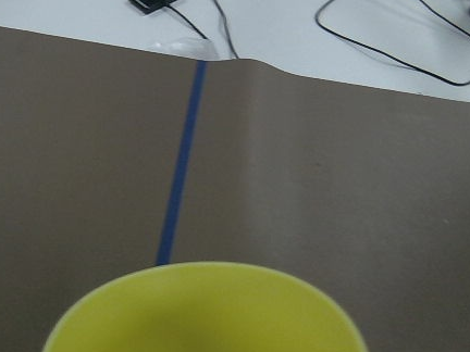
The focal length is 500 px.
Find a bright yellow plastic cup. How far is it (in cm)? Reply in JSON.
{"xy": [189, 326], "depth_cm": 15.9}
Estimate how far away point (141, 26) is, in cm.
72.4
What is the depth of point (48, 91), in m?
0.492
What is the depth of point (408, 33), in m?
0.753
